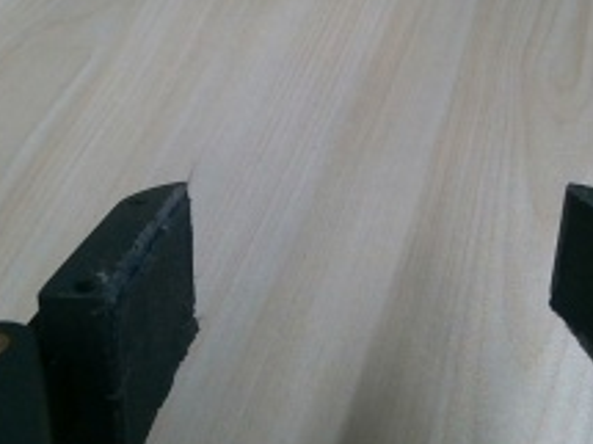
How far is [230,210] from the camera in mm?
179

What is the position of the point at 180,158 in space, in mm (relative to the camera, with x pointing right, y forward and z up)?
(-36, 189, 20)

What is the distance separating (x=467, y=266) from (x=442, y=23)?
0.096 m

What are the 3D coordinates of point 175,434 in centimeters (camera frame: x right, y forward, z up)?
(-2.9, 15.0, -5.2)

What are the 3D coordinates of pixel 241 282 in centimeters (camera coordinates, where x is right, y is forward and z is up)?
(-1.5, 16.8, -1.7)

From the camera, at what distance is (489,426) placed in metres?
0.147

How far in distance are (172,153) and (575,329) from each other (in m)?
0.131

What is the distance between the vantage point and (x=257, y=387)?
15.4 cm

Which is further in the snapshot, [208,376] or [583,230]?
[208,376]

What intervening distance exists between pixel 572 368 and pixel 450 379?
0.031 m

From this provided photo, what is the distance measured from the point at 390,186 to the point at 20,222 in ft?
0.363

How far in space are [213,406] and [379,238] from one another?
6.4 cm

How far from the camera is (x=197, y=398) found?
0.506ft

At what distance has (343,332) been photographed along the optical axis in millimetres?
160

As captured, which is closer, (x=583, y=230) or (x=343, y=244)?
(x=583, y=230)

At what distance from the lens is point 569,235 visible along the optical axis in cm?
10.0

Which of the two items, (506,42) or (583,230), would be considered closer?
(583,230)

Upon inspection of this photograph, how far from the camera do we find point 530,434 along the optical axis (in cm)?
14.5

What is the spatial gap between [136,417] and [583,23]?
0.670ft

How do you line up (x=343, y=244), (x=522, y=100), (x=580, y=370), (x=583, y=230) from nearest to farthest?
(x=583, y=230)
(x=580, y=370)
(x=343, y=244)
(x=522, y=100)

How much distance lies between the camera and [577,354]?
0.153 m

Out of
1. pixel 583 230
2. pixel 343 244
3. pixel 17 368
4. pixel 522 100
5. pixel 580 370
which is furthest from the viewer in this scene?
pixel 522 100

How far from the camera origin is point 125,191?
184mm
